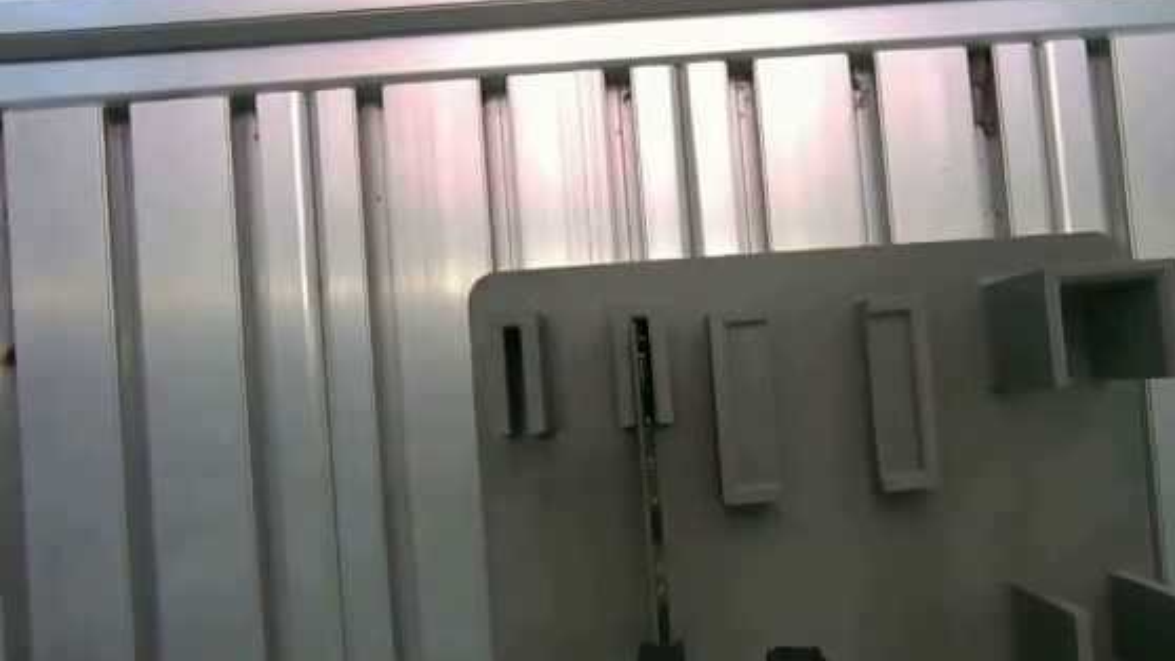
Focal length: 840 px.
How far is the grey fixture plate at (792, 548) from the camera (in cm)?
26.2
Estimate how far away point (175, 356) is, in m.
0.259
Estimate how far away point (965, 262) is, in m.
0.261
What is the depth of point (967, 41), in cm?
27.3
